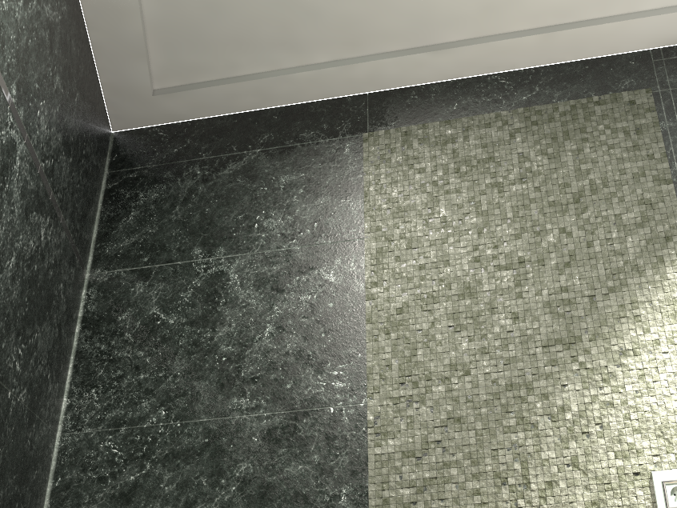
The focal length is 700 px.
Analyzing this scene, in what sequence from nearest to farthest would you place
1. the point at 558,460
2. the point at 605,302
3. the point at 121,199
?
the point at 558,460 < the point at 605,302 < the point at 121,199

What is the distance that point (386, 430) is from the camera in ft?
6.95

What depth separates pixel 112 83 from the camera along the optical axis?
8.81 ft

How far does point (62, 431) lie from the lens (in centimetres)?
248

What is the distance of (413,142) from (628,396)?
3.76 feet

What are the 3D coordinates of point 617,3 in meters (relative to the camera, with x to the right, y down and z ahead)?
(0.92, -0.84, 2.20)

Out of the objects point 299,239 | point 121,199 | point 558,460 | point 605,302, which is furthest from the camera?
point 121,199

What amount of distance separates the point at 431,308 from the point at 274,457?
657mm

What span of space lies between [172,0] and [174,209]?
0.75m

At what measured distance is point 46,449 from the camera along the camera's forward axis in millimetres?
2352

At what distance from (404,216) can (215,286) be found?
2.27 ft

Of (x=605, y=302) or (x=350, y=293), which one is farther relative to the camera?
(x=350, y=293)

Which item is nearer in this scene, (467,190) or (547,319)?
(547,319)

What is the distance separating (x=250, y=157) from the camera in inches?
106

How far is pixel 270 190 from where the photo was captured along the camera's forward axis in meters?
2.61

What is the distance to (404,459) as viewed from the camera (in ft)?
6.77

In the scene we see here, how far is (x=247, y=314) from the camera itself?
2435 mm

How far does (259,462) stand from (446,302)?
0.75 m

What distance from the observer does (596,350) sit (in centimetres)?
199

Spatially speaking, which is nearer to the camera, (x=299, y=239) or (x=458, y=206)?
(x=458, y=206)

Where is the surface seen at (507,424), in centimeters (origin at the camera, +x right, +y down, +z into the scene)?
(49, 50, 200)

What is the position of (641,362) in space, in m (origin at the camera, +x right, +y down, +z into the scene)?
(0.88, 0.32, 1.94)

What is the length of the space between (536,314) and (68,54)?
1598 mm
